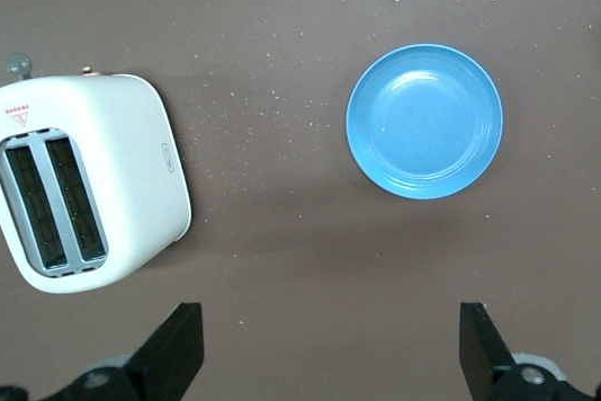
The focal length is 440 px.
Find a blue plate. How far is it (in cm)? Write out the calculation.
Position in the image: (425, 122)
Opposite edges: (347, 121), (502, 121)
Size in the image = 502 - 347 = 155 px
Real size ≈ 19.6 cm
Distance from the camera = focal length × real size / size in the image = 440 × 19.6 / 155 = 55.6 cm
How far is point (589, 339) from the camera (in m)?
0.615
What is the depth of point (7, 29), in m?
0.567
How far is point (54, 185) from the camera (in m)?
0.433
